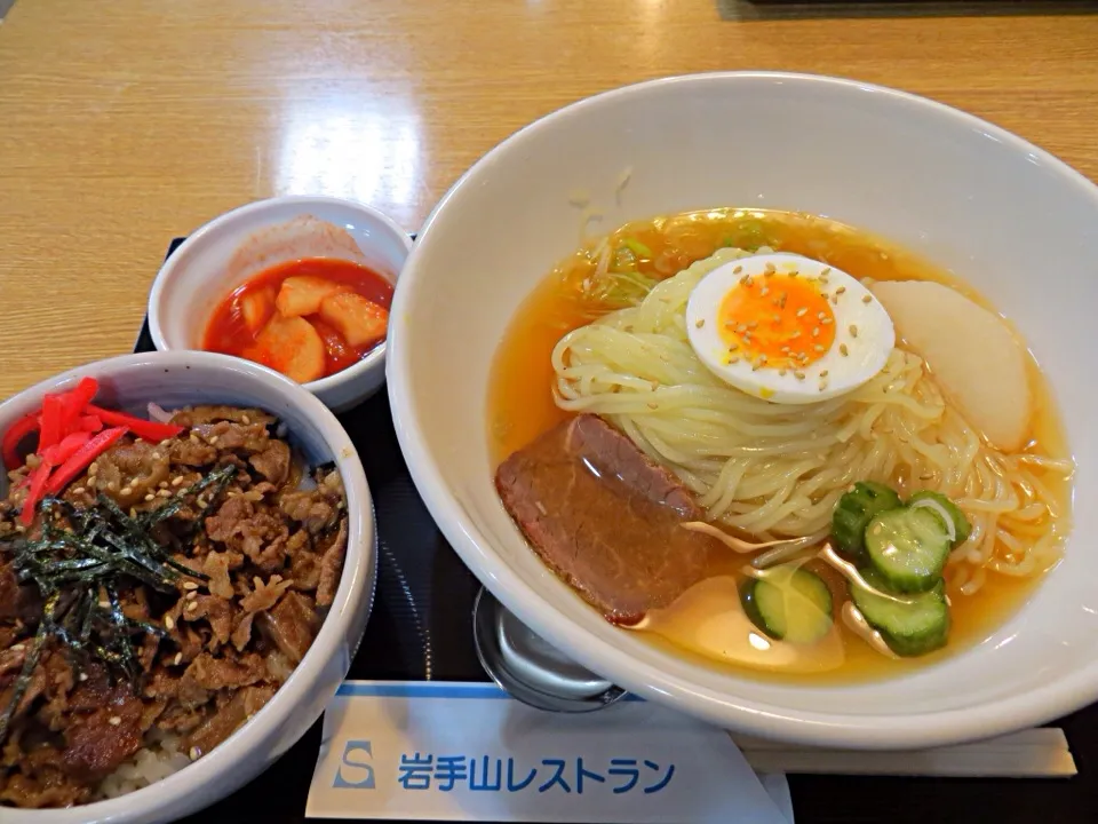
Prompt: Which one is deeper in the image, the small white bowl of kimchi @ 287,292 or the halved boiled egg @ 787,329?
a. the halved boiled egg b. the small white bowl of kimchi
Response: b.

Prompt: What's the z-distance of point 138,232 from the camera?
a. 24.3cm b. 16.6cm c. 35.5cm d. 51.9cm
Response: c.

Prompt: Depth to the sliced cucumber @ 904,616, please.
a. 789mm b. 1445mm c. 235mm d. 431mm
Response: c.

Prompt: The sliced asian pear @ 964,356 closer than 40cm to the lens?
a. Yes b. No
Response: a.

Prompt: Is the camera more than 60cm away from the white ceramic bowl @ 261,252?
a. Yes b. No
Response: b.

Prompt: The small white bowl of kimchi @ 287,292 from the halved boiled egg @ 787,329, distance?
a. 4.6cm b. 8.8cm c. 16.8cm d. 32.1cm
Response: c.

